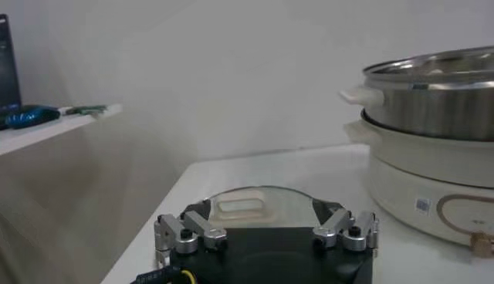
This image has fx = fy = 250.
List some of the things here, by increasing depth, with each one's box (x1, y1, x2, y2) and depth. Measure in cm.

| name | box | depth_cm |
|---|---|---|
| stainless steel steamer pot | [340, 46, 494, 141] | 26.5 |
| white electric cooker | [340, 46, 494, 257] | 28.9 |
| white shelf | [0, 104, 122, 155] | 38.3 |
| blue computer mouse | [5, 105, 60, 129] | 46.0 |

